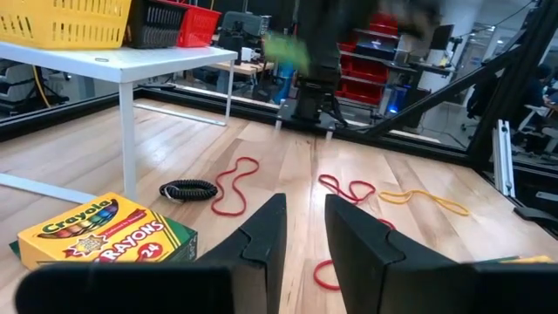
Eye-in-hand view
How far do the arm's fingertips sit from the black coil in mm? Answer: 231 millimeters.
